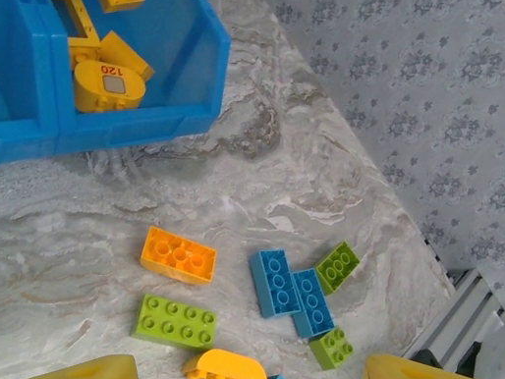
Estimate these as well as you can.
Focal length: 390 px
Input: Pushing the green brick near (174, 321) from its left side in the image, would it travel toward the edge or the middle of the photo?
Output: the middle
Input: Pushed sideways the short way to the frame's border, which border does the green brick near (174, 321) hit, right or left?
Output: left
